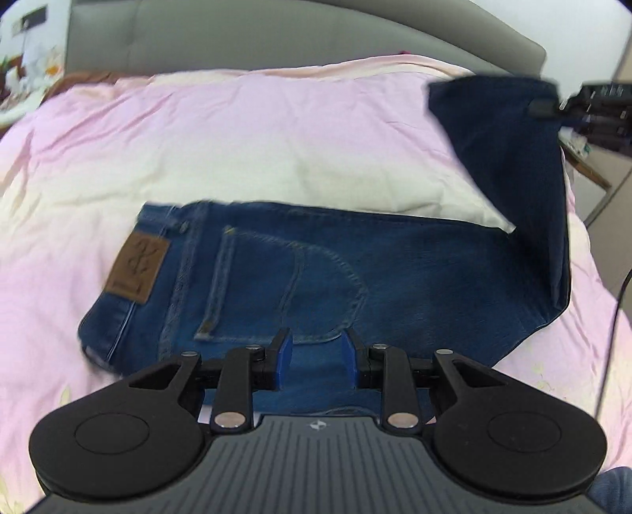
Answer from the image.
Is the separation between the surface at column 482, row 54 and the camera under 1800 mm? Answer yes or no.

Yes

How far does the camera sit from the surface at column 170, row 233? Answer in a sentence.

The range from the camera to the surface at column 170, row 233 is 297 mm.

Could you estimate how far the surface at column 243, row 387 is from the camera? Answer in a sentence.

In camera coordinates, the surface at column 243, row 387 has a depth of 75 mm.

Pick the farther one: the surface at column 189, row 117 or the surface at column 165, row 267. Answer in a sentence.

Between the surface at column 189, row 117 and the surface at column 165, row 267, the greater distance from the camera belongs to the surface at column 189, row 117.

